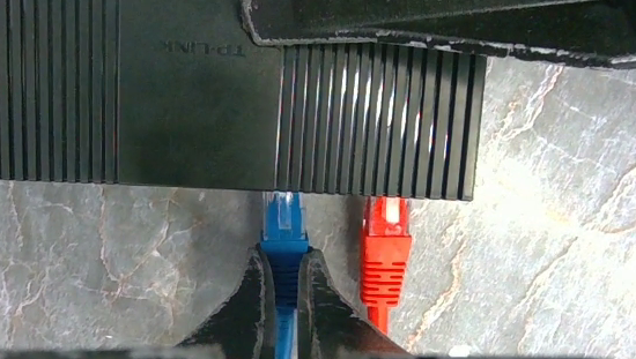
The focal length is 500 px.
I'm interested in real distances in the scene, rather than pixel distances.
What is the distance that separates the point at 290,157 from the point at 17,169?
65 millimetres

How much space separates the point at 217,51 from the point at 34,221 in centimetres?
7.7

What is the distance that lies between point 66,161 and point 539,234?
0.459 ft

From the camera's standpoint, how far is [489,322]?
162 millimetres

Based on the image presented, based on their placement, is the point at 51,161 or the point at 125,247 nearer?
the point at 51,161

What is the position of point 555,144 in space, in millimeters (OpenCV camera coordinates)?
(74, -11, 159)

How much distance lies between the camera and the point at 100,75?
0.12 meters

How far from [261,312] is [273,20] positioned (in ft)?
0.21

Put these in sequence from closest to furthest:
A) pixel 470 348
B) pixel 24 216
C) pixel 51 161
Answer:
pixel 51 161, pixel 24 216, pixel 470 348

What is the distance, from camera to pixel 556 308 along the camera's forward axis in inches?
6.49

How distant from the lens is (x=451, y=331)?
161 millimetres

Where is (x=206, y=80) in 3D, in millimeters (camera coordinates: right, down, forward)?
(-27, -23, 119)

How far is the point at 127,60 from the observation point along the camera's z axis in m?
0.12

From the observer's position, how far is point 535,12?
10.0 cm

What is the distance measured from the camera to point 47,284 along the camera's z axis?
0.474ft

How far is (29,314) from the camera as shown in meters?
0.14

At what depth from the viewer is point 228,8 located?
0.12 meters

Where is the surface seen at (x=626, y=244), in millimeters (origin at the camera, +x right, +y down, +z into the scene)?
(100, 21, 165)

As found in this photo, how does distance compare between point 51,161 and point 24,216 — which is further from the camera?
point 24,216

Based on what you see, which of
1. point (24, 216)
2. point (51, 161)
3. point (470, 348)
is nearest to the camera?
point (51, 161)

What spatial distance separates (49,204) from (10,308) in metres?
0.03

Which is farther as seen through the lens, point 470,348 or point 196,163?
point 470,348

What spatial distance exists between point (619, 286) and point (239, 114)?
13.6 centimetres
